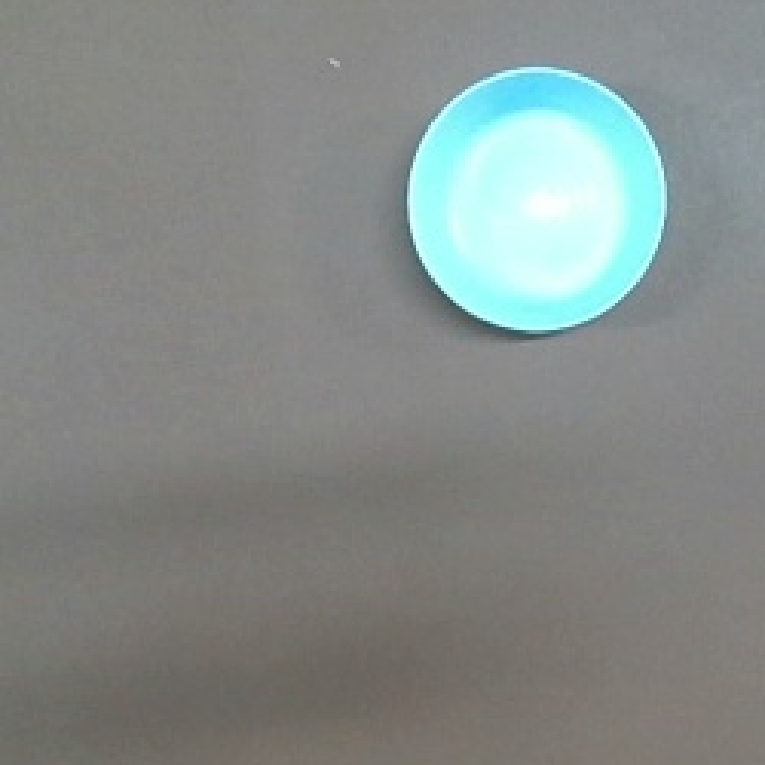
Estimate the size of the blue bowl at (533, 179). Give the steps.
Actual size ≈ 12.4 cm
Edges: (445, 292), (629, 108)
Size in the image = √((629 − 445)² + (292 − 108)²) = 260 px
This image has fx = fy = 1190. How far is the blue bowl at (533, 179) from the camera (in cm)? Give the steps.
Distance from the camera = focal length × actual size / size in the image = 1190 × 12.4 / 260 = 56.8 cm
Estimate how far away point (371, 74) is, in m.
0.583
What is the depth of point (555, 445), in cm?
61.2
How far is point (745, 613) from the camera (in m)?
0.623
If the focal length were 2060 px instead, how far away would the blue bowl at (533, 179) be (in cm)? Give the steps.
Distance from the camera = focal length × actual size / size in the image = 2060 × 12.4 / 260 = 98.2 cm
